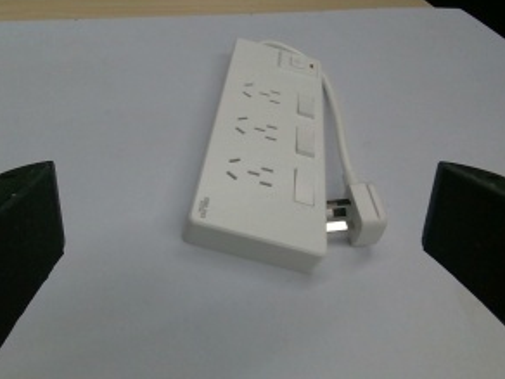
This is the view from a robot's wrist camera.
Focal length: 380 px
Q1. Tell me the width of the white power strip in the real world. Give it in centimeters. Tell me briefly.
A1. The white power strip: about 8.3 cm.

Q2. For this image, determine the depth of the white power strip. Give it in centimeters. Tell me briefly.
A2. The camera is 22.9 cm from the white power strip.

